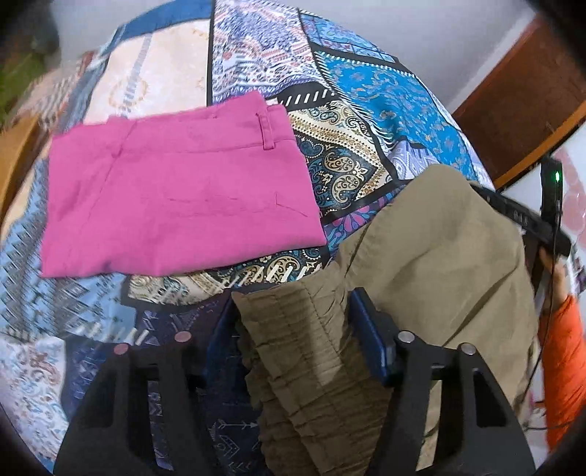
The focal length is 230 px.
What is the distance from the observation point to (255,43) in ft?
0.713

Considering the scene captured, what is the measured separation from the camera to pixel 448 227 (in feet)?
0.387

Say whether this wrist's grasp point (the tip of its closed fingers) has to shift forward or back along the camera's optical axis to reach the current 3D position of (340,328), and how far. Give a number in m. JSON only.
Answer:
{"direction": "back", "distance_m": 0.031}

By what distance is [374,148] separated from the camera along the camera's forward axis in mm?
179

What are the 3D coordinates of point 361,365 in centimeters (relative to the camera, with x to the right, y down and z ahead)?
(3.2, 6.1, 9.0)

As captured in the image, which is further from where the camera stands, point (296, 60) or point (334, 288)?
point (296, 60)

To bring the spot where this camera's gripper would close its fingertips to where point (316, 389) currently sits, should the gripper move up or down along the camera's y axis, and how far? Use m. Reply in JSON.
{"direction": "down", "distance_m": 0.036}

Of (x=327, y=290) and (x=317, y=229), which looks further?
(x=317, y=229)

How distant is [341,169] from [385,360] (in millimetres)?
151

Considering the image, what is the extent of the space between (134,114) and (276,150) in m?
0.170

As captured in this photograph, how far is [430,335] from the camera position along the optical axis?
0.092m

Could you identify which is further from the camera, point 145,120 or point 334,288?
point 145,120

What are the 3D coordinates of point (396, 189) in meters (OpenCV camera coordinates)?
(0.073, -0.034, 0.147)

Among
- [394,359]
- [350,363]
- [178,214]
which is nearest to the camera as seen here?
[394,359]

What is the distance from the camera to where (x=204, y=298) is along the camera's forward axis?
0.152 meters

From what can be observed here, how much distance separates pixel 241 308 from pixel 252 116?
172 mm

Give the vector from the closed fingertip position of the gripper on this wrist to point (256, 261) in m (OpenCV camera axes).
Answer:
(-0.026, -0.017, 0.026)

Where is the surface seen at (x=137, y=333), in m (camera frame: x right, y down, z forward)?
(-0.112, 0.070, 0.121)

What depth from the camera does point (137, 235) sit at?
0.140 meters

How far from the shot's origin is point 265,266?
0.507 ft

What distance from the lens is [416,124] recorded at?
0.811 feet

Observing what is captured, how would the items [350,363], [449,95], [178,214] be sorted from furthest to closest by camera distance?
[449,95]
[178,214]
[350,363]

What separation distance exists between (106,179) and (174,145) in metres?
0.072

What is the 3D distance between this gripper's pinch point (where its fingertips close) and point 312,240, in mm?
46

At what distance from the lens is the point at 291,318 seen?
101 millimetres

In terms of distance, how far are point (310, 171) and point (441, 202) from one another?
10.9 cm
